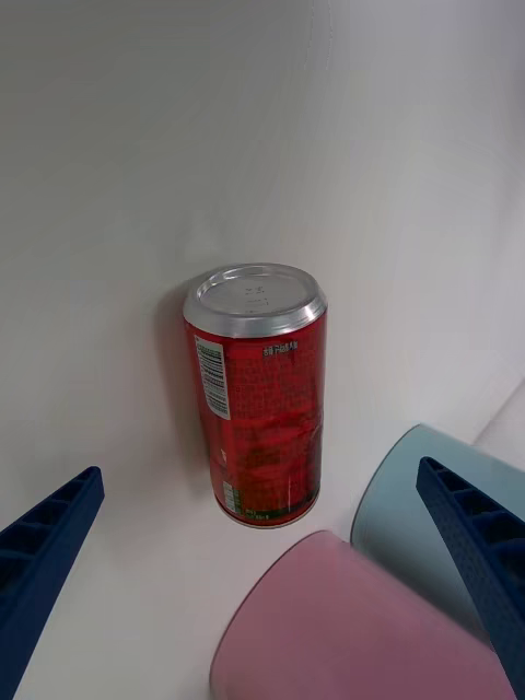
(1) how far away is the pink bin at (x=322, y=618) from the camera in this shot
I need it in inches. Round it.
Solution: about 11 in
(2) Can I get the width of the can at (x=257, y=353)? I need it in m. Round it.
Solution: about 0.05 m
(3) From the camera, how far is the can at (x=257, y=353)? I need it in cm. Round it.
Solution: about 14 cm
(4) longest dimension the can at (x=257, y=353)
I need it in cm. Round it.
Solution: about 11 cm
